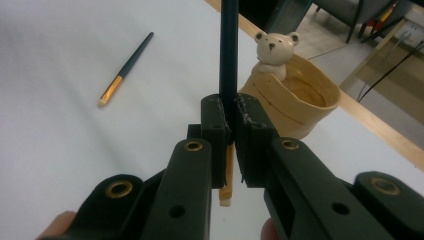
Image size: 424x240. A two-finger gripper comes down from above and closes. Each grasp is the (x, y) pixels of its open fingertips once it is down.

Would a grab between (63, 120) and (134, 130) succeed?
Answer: No

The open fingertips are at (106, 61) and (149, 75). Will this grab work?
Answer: Yes

